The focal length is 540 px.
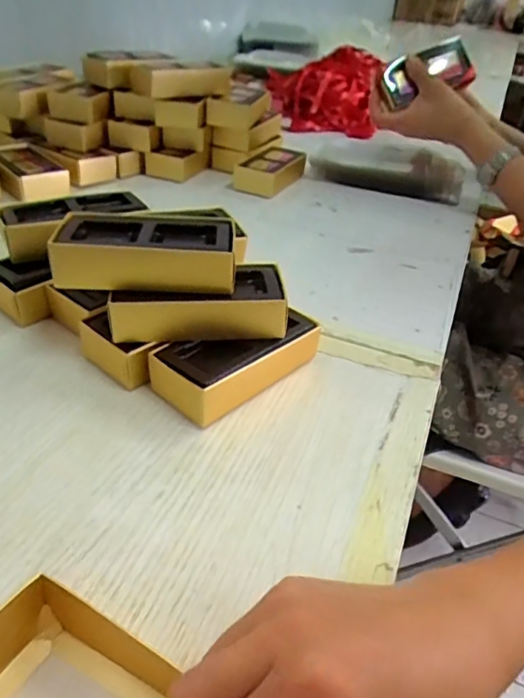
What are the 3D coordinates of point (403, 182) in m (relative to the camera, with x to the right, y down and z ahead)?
(0.191, -0.224, 0.727)

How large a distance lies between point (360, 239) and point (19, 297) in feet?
1.162

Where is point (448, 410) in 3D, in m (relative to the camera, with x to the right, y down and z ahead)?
(0.261, 0.086, 0.760)

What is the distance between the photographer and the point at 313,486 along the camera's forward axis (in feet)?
1.040

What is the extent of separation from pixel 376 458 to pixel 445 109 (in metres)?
0.499

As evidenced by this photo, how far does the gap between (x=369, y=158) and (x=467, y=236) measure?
0.666ft

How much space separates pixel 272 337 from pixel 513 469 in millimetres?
563

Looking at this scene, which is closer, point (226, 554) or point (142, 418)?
point (226, 554)

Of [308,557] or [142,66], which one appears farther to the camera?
[142,66]

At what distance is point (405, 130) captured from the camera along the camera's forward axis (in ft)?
2.297

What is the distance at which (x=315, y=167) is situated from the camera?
0.744 metres

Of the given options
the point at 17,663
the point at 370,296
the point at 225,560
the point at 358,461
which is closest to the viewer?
the point at 17,663

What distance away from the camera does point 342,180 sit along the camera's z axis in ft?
2.449

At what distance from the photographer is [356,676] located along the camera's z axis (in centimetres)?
16.3

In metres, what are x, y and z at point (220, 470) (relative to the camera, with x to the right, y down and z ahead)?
(-0.024, 0.072, 0.322)

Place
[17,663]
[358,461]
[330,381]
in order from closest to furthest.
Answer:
[17,663] → [358,461] → [330,381]

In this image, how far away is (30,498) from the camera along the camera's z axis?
0.957ft

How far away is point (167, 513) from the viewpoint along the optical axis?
29.3 cm

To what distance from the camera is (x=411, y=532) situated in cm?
107.5

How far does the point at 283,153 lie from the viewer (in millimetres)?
736

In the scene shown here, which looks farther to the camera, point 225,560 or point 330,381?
point 330,381

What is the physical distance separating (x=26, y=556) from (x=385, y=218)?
1.736ft

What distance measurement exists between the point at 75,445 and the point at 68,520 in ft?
0.177
